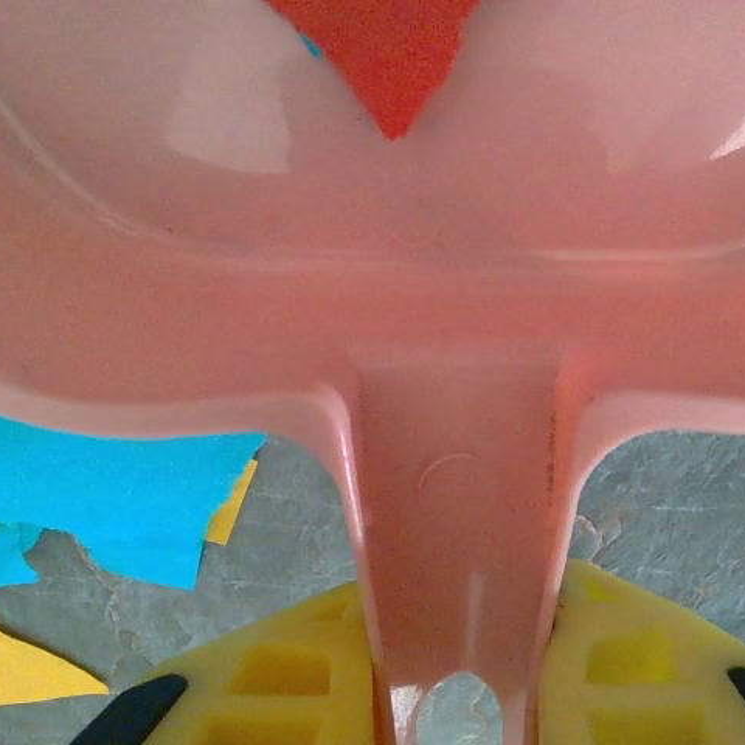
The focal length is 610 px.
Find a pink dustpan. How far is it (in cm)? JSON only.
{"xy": [658, 216], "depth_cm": 8.5}
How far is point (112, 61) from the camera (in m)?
0.075
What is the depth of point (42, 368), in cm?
6.1
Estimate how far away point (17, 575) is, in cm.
13.2
